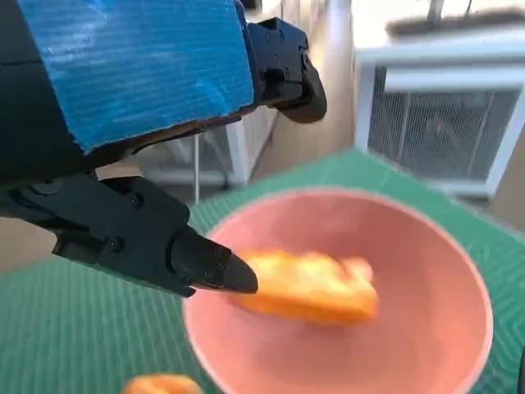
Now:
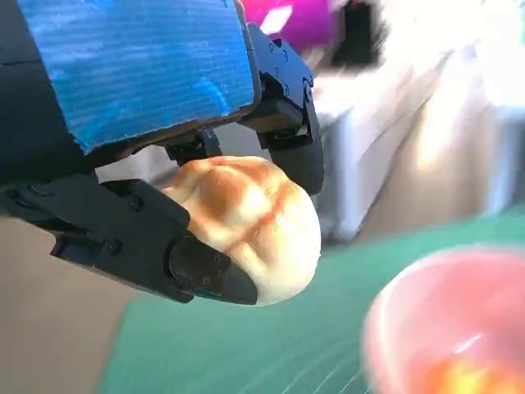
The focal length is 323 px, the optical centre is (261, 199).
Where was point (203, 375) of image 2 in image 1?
[66, 340]
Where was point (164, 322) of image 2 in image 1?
[22, 296]
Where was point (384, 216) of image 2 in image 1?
[276, 161]
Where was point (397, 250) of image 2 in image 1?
[262, 194]
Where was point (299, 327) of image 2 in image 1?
hidden
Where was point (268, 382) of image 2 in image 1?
[133, 332]
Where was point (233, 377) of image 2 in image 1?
[98, 336]
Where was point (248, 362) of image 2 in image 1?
[114, 318]
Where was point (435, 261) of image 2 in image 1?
[271, 201]
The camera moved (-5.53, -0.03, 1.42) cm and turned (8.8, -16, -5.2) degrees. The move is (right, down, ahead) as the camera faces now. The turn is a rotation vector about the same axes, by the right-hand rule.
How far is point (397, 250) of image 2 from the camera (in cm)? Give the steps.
In image 1: (262, 194)
Lens distortion: small
Without the rotation = (262, 194) rotated by (-8.8, 16, 5.2) degrees = (353, 249)
Disparity in x = 353 − 397 = -44 px
Pixels from centre = 353 − 261 = 92 px
Depth = (focal length × move right − pixels from centre × move ahead) ÷ disparity = (323 × (-5.53) − 92 × 1.42) ÷ (-44) = (-1786.19 − 130.64) ÷ (-44) = -1916.83 ÷ (-44) = 43.6 cm
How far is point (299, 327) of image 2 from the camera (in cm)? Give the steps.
In image 1: hidden, so can't triangulate
Depth ≈ 33.9 cm
